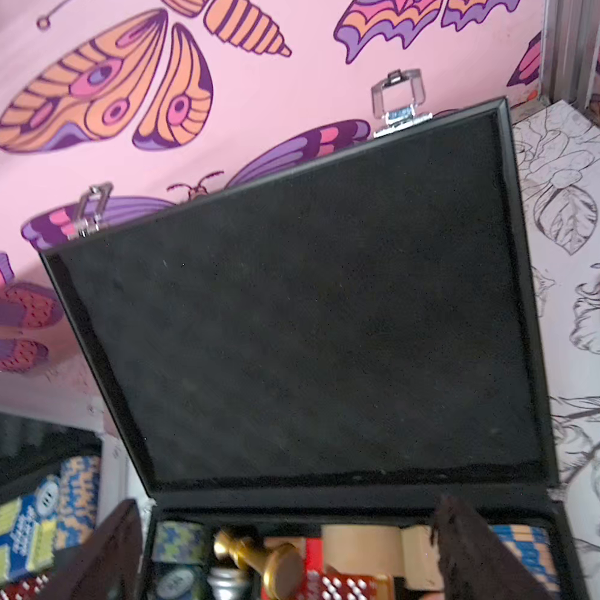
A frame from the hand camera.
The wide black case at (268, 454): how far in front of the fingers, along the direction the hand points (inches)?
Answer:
6 inches.
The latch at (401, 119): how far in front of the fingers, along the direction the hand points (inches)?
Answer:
6 inches.
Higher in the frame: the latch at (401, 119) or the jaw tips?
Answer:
The latch at (401, 119) is higher in the frame.
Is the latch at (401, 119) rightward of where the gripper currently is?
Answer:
Yep.
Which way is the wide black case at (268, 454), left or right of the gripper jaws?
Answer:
Left.
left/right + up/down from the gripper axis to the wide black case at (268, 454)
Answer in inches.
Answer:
Left 1 inch, down 6 inches.
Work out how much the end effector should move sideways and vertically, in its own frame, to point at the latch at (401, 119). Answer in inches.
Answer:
The gripper should go 2 inches right and 3 inches up.
